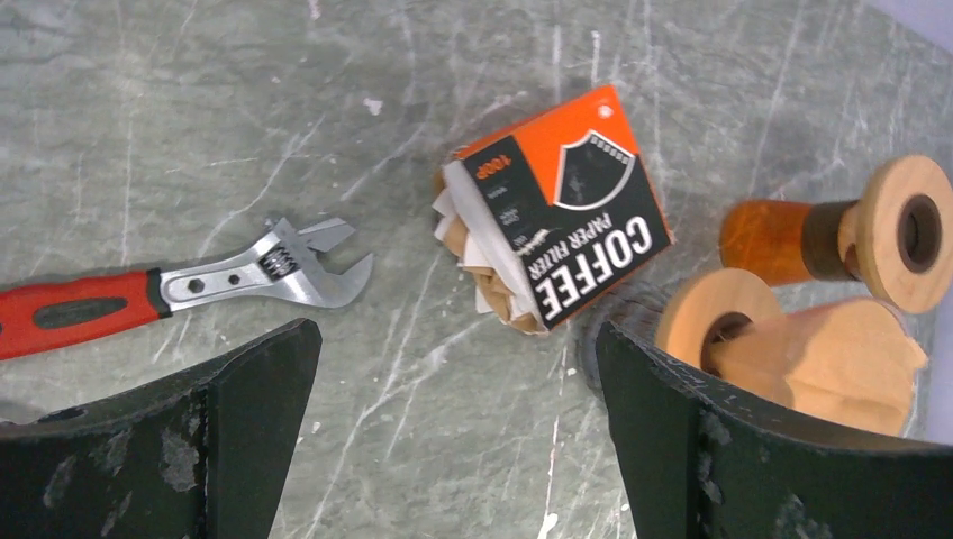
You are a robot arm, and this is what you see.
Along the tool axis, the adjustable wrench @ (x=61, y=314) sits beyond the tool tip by 6.1 centimeters.
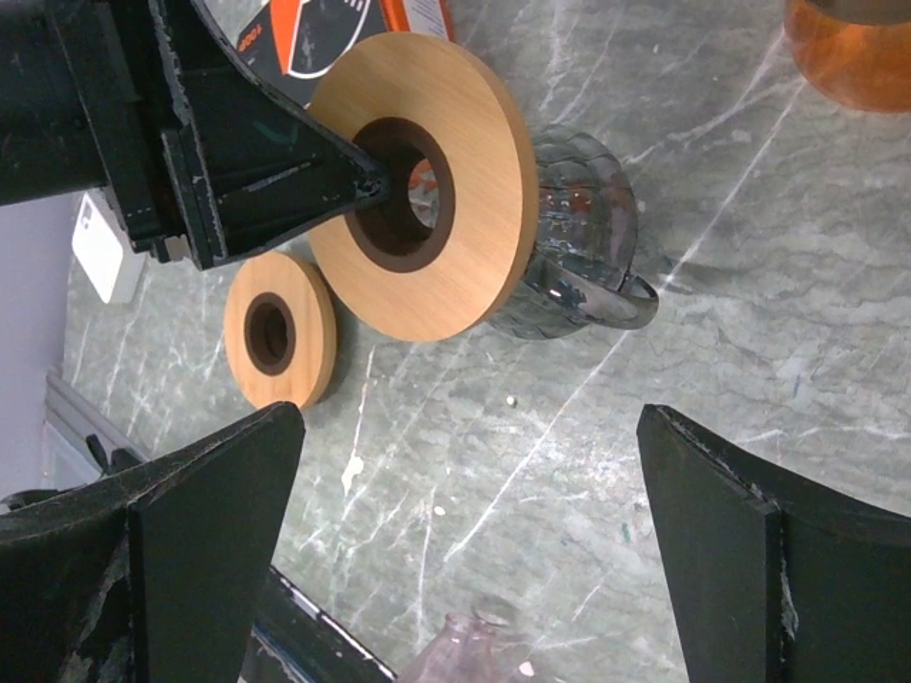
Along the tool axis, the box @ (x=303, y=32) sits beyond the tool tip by 28.8 centimeters.
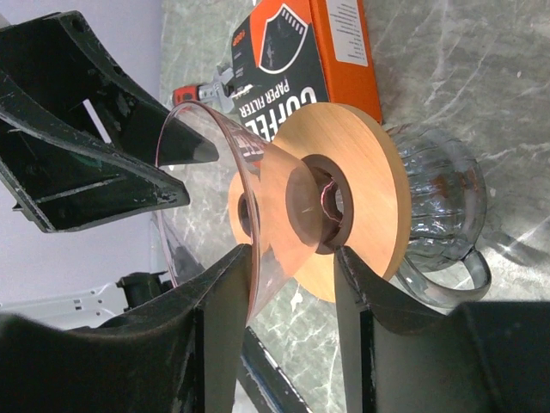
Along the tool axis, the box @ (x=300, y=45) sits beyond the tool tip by 20.4 centimeters.
